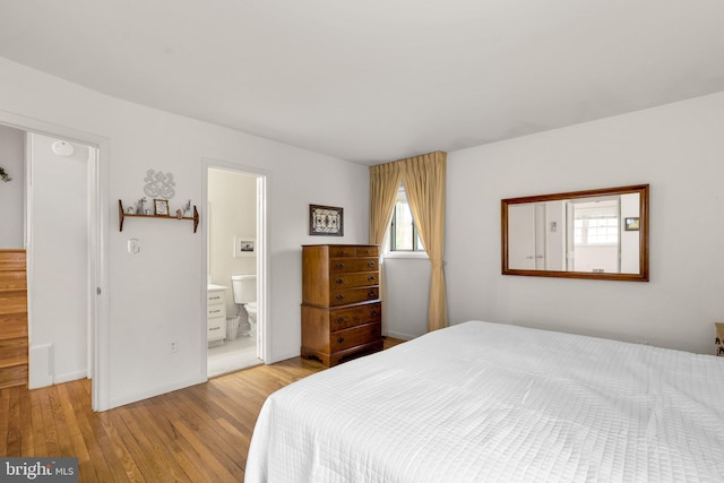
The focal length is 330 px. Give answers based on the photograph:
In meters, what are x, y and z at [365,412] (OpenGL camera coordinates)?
(0.01, -0.61, -1.19)

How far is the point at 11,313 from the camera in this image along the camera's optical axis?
121 inches

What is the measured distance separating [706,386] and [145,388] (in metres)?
3.58

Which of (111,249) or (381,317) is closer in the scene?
(111,249)

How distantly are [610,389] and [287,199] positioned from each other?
323 cm

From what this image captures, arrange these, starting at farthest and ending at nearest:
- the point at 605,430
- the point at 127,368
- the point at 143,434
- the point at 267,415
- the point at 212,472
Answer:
the point at 127,368
the point at 143,434
the point at 212,472
the point at 267,415
the point at 605,430

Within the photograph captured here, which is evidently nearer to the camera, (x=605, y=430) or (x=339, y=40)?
(x=605, y=430)

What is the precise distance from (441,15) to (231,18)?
3.50ft

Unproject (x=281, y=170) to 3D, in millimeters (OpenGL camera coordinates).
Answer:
(-903, 795, -3730)

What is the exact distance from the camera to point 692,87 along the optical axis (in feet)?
7.98

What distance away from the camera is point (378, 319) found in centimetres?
405

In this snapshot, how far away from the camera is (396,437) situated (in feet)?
3.45

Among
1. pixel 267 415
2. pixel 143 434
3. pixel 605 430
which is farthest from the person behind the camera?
pixel 143 434

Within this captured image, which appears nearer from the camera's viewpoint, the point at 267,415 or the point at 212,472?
the point at 267,415

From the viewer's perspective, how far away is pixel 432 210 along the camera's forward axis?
4043mm

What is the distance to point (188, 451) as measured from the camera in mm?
2037

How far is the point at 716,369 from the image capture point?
167 centimetres

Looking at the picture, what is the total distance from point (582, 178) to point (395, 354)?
2558 millimetres

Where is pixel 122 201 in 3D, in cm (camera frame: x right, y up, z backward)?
(-190, 31, -265)

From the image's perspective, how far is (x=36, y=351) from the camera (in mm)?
2934

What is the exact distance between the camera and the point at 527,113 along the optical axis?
2.90 metres

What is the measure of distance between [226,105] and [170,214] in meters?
1.05

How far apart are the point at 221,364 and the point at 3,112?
2681 mm
